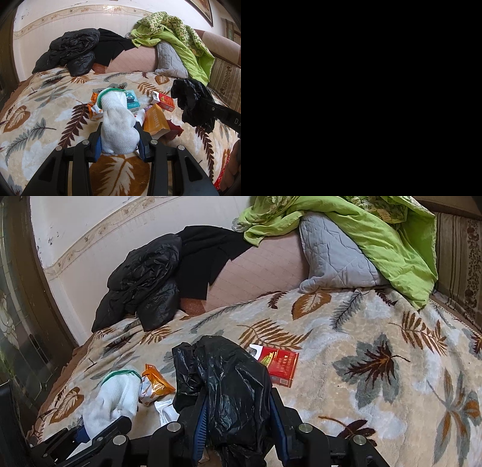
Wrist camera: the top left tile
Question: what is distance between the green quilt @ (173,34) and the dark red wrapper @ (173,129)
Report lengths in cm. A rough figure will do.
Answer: about 81 cm

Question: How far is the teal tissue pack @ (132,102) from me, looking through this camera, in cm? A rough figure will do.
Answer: about 27 cm

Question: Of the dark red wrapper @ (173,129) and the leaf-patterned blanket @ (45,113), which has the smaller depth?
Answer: the dark red wrapper

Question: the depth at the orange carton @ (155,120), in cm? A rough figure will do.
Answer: about 19 cm

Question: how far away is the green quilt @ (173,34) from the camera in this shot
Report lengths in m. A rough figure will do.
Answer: about 0.55 m

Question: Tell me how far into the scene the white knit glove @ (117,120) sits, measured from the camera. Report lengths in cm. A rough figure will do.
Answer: about 9 cm

